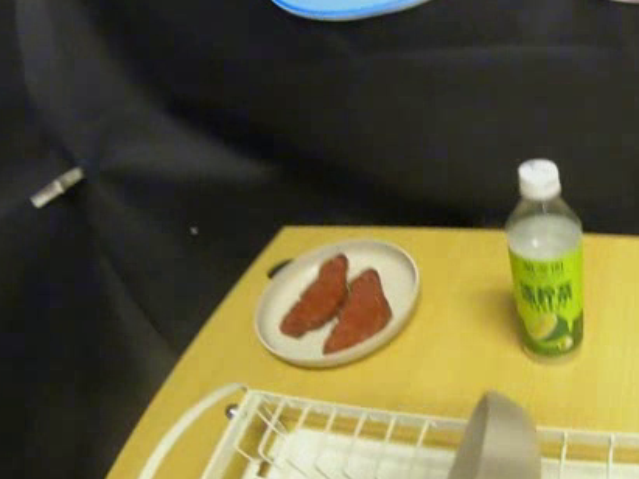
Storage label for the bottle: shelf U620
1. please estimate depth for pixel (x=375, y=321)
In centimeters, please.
50.8
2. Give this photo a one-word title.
Tabletop
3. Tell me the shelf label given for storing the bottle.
The bottle goes on shelf U620.
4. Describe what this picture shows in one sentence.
A shallow round dish holding two reddish-brown pieces of what looks like meat sits on a yellowish table beside a bottle with a green label, with a white wire rack in front and dark fabric behind.
